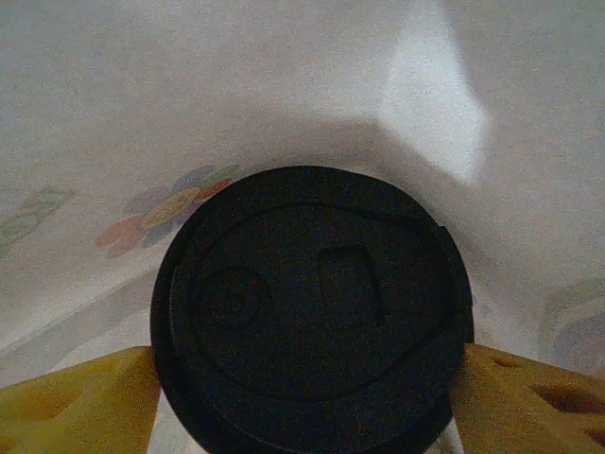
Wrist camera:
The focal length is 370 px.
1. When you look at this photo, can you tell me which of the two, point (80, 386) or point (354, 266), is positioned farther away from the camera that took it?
point (354, 266)
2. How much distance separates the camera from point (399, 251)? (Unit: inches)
~4.6 inches
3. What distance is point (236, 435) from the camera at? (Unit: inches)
~3.6 inches
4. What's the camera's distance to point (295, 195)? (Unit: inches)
~4.8 inches
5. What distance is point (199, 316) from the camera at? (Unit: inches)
~4.1 inches
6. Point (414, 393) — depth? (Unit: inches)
~3.8 inches
